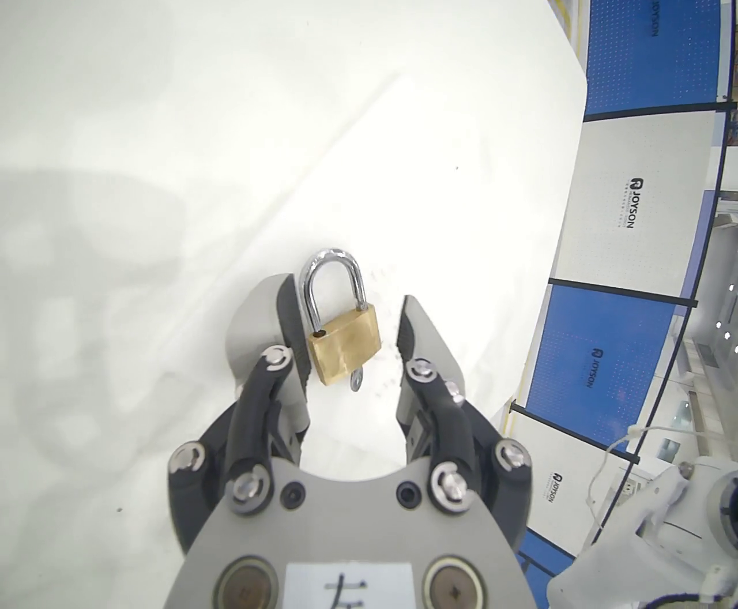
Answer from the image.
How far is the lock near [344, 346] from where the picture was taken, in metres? 0.160 metres
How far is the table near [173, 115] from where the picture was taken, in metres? 0.093 metres
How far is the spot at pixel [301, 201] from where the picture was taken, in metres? 0.135 metres
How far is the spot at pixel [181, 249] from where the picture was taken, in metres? 0.107 metres
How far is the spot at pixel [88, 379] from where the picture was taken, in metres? 0.096 metres
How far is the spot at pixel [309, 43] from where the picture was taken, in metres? 0.117 metres
